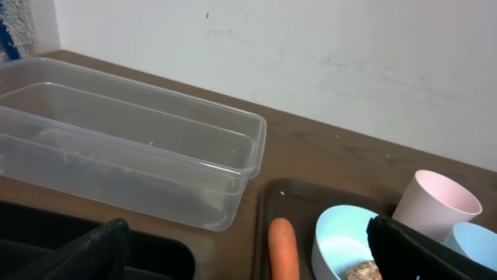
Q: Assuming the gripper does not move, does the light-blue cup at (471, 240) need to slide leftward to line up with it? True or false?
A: True
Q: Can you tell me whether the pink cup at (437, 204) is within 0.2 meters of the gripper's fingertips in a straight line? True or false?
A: False
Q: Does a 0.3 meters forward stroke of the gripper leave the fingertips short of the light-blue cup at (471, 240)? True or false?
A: False
